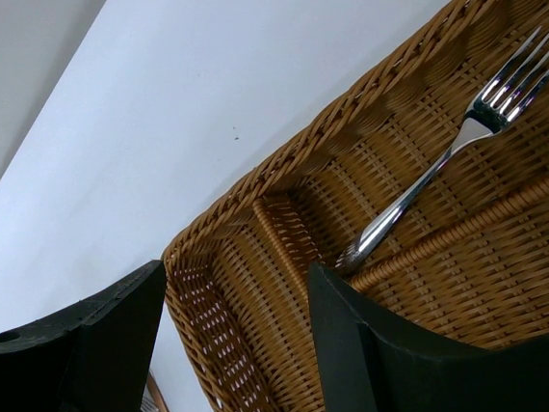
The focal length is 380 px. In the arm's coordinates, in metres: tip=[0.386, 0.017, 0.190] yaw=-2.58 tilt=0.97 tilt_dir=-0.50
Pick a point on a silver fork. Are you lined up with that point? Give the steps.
Silver fork: pixel (501, 102)
Where the gripper would land, going straight down: (370, 235)
Offset right in the picture ~ 0.079 m
Offset up in the picture ~ 0.085 m
Picture right, in the arm's axes = (cos(yaw), sin(yaw)) = (cos(-2.58), sin(-2.58)) = (-0.846, -0.533)
Picture up, in the arm's axes = (-sin(yaw), cos(yaw)) = (0.533, -0.846)
Move = offset right * picture right + offset up * picture up = 0.079 * (-0.846, -0.533) + 0.085 * (0.533, -0.846) = (-0.022, -0.114) m
Goal = tip + move = (0.386, 0.017) + (-0.022, -0.114) = (0.364, -0.097) m
Length of the move = sqrt((-0.022)**2 + (-0.114)**2) = 0.116 m
Lined up (within 0.02 m)? 0.116 >= 0.02, so no
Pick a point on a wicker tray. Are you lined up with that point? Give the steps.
Wicker tray: pixel (462, 266)
Where the gripper would land, going straight down: (370, 235)
Offset right in the picture ~ 0.061 m
Offset up in the picture ~ -0.018 m
Picture right, in the arm's axes = (cos(yaw), sin(yaw)) = (cos(-2.58), sin(-2.58)) = (-0.846, -0.533)
Picture up, in the arm's axes = (-sin(yaw), cos(yaw)) = (0.533, -0.846)
Move = offset right * picture right + offset up * picture up = 0.061 * (-0.846, -0.533) + (-0.018) * (0.533, -0.846) = (-0.061, -0.017) m
Goal = tip + move = (0.386, 0.017) + (-0.061, -0.017) = (0.325, 0.000) m
Length of the move = sqrt((-0.061)**2 + (-0.017)**2) = 0.063 m
Lined up (within 0.02 m)? 0.063 >= 0.02, so no
